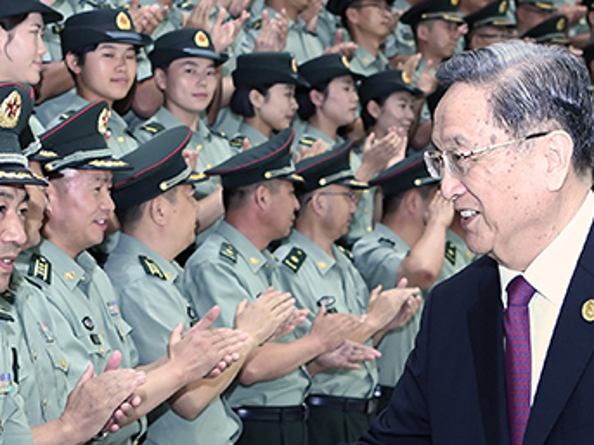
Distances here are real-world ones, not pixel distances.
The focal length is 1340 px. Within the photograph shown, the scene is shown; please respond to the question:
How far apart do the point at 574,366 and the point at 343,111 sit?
3.72 m

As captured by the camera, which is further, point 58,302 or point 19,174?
point 58,302

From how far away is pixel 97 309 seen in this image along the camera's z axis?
343cm

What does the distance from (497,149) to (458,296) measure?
0.28m

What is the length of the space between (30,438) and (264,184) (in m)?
1.75

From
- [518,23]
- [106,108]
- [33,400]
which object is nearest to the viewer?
[33,400]

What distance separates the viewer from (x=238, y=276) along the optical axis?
4.13m

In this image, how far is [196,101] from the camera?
467cm

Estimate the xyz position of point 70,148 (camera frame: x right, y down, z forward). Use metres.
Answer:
(-0.58, -0.19, 3.41)

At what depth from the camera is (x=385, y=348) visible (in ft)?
15.9

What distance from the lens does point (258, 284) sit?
421 centimetres

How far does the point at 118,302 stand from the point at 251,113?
5.27 feet

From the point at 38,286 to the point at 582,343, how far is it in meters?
1.75

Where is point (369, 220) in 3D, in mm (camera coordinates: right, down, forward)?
(305, -6, 5665)

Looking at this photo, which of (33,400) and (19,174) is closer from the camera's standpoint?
(19,174)

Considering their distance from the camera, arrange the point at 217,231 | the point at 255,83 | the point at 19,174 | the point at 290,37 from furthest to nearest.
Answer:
the point at 290,37 → the point at 255,83 → the point at 217,231 → the point at 19,174

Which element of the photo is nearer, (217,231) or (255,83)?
(217,231)

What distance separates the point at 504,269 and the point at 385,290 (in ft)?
8.78

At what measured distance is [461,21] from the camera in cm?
690

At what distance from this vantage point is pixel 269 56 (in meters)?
5.12

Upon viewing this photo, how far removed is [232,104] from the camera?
5.19 metres

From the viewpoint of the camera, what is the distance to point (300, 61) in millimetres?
6216

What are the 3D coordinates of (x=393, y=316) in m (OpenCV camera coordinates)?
(0.31, 0.30, 4.25)
